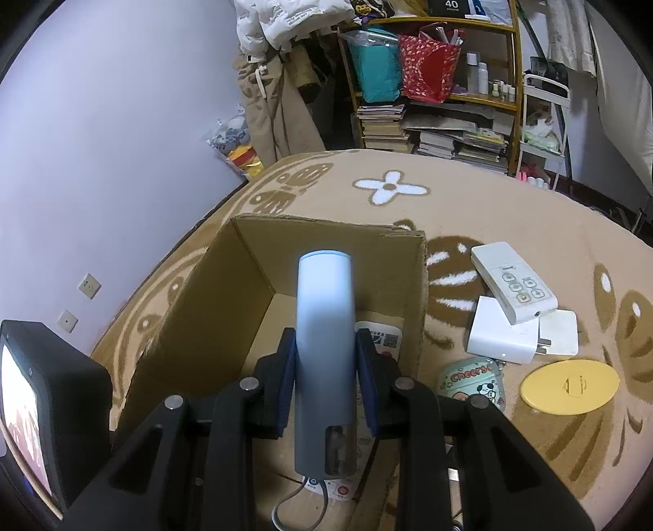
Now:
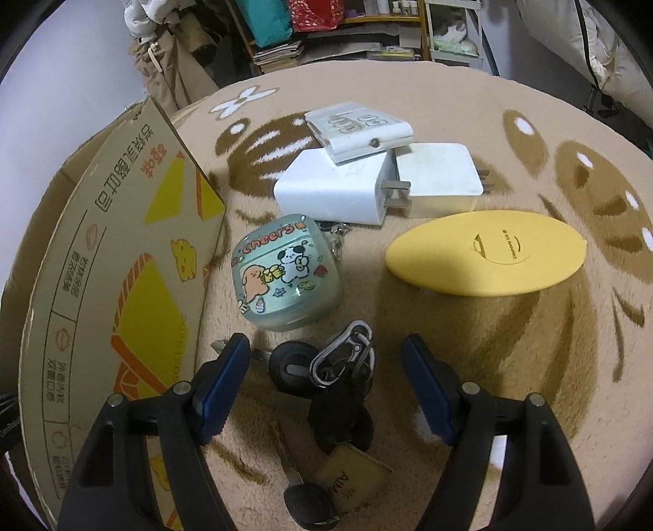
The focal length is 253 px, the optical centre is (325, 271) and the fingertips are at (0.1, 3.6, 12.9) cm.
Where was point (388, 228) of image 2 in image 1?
[523, 366]
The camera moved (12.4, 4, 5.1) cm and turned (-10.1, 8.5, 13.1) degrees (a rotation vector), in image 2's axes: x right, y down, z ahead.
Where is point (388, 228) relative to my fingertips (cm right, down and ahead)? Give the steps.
Match in image 1: (523, 366)
Lens distortion: too large to triangulate
Depth ≈ 14.3 cm
Right of the camera ≈ 3.7 cm
Down from the camera ≈ -2.5 cm
From the fingertips = (right, down, depth) - fingertips = (3.7, -2.5, 14.3) - (0.1, 3.6, 12.9) = (3.6, -6.1, 1.4) cm
Would the fingertips close on that exact spot? no
